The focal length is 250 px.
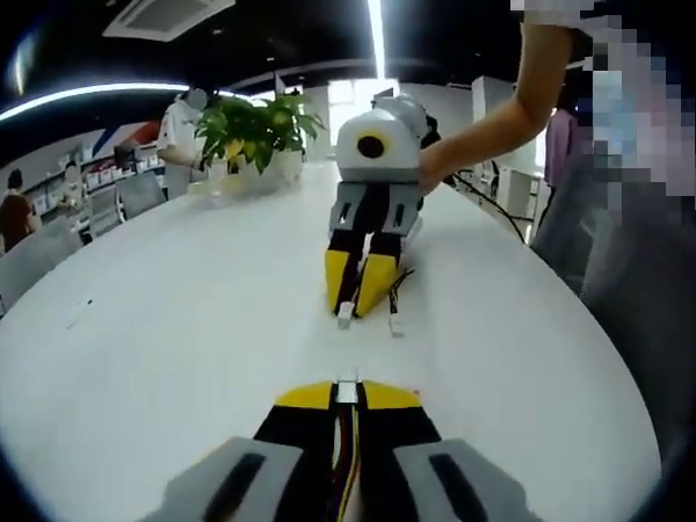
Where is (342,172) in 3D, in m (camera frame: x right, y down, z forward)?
(-0.005, -0.084, 0.221)

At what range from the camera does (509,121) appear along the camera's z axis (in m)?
0.25

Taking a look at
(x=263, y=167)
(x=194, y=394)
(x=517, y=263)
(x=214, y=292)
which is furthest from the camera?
(x=263, y=167)

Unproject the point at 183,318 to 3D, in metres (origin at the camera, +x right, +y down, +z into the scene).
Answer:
(-0.144, 0.049, 0.176)

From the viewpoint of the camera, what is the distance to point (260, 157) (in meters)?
0.56

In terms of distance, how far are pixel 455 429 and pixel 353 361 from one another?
73 mm

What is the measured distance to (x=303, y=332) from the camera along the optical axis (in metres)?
0.16

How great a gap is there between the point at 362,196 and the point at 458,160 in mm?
161

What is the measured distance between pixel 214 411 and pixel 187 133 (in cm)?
153.5

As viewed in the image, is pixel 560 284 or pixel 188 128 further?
pixel 188 128

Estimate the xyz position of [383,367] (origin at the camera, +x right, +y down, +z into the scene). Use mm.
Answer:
(21, 63, 135)

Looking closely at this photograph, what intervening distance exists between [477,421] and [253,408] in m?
0.12

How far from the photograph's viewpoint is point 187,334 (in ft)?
0.52

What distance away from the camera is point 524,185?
2.85m

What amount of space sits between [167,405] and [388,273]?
178 mm

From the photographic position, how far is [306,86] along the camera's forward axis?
480.3 centimetres

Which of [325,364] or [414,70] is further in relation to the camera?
[414,70]

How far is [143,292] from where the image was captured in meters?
0.21

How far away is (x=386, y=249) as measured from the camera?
0.600 ft

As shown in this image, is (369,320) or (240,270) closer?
(369,320)

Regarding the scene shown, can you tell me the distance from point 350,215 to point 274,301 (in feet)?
0.32

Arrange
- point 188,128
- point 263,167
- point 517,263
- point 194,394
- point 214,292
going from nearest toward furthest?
point 194,394, point 214,292, point 517,263, point 263,167, point 188,128

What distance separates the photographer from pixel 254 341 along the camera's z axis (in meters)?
0.16
